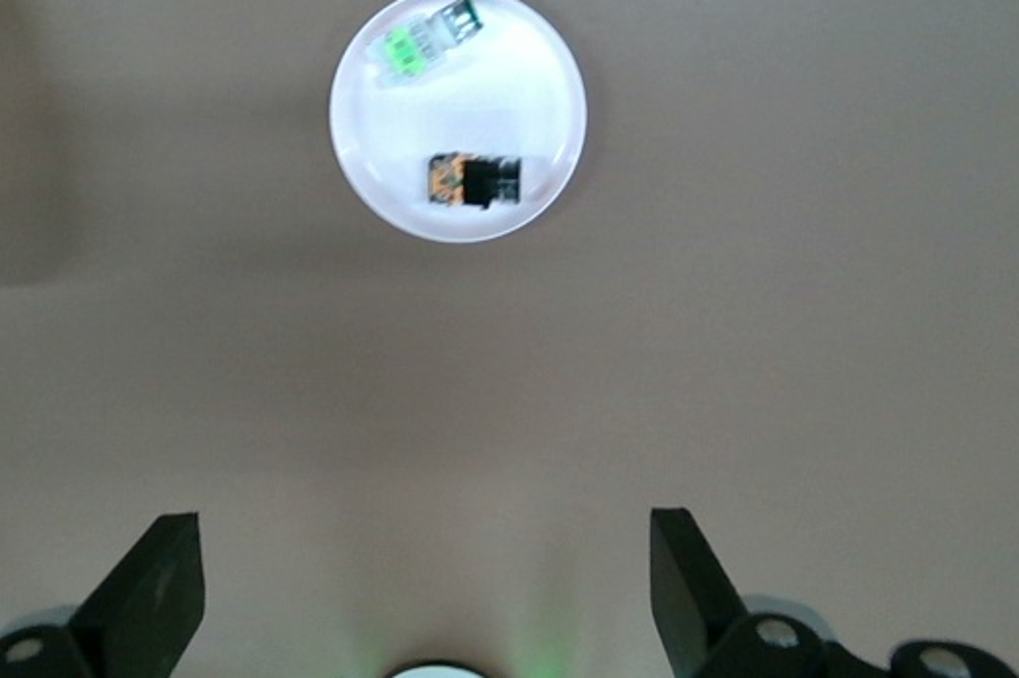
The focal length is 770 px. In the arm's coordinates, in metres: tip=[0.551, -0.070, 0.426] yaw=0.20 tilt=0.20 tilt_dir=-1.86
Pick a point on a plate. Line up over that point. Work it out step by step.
Plate: at (533, 87)
Spot straight below the gripper: (508, 170)
Gap right in the picture ~ 0.018 m
Gap up in the picture ~ 0.057 m
Picture right, in the arm's axes = (cos(yaw), sin(yaw)) = (cos(0.20), sin(0.20)) = (0.980, 0.199)
Picture up, in the arm's axes = (-sin(yaw), cos(yaw)) = (-0.199, 0.980)
Move = gap right * picture right + gap up * picture up = 0.018 * (0.980, 0.199) + 0.057 * (-0.199, 0.980) = (0.006, 0.059) m
Goal = tip + move = (0.551, -0.070) + (0.006, 0.059) = (0.557, -0.011) m
Length of the move = sqrt(0.006**2 + 0.059**2) = 0.059 m
Lined up to begin with (within 0.02 m)? 0.059 >= 0.02, so no
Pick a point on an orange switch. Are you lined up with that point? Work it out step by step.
Orange switch: at (475, 180)
Spot straight below the gripper: (508, 170)
Gap right in the picture ~ -0.023 m
Gap up in the picture ~ -0.007 m
Picture right, in the arm's axes = (cos(yaw), sin(yaw)) = (cos(0.20), sin(0.20)) = (0.980, 0.199)
Picture up, in the arm's axes = (-sin(yaw), cos(yaw)) = (-0.199, 0.980)
Move = gap right * picture right + gap up * picture up = -0.023 * (0.980, 0.199) + (-0.007) * (-0.199, 0.980) = (-0.021, -0.011) m
Goal = tip + move = (0.551, -0.070) + (-0.021, -0.011) = (0.530, -0.081) m
Length of the move = sqrt((-0.021)**2 + (-0.011)**2) = 0.024 m
Lined up (within 0.02 m)? 0.024 >= 0.02, so no
